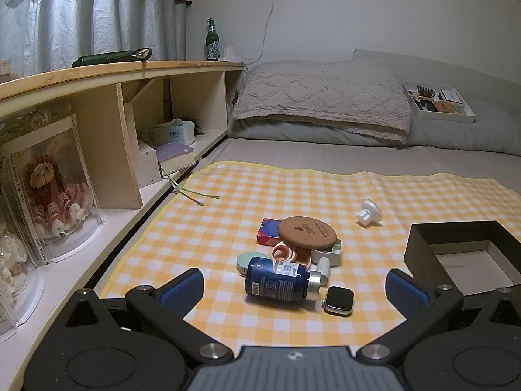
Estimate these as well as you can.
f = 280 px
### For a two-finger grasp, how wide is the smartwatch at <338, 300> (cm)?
4.0

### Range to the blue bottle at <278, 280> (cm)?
32.6

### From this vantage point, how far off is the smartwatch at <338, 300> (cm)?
34.4

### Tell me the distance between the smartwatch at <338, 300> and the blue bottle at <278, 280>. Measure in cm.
8.7

